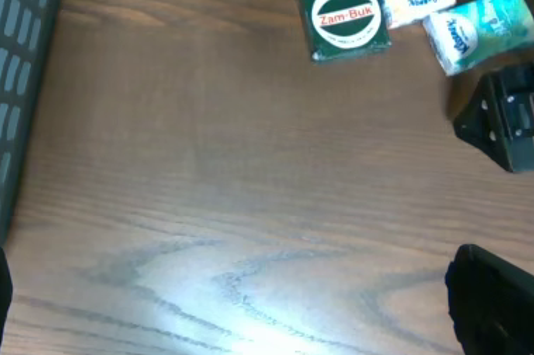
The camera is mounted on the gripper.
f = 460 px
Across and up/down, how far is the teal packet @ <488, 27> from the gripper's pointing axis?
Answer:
The sideways and vertical offset from the gripper's axis to the teal packet @ <488, 27> is 20.6 centimetres to the right and 2.5 centimetres down.
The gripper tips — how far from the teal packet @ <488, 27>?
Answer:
The Euclidean distance from the gripper fingertips to the teal packet @ <488, 27> is 34.5 centimetres.
